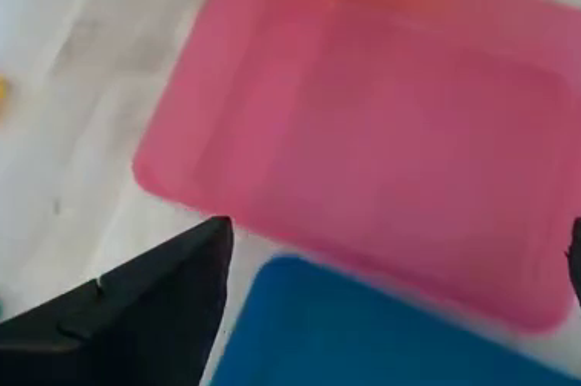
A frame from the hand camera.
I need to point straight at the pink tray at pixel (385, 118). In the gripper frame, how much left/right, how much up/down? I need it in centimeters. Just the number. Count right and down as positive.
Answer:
1.4, 4.6
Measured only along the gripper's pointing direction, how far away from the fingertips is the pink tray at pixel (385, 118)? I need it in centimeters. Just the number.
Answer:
24.0
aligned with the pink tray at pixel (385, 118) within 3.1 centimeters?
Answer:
no
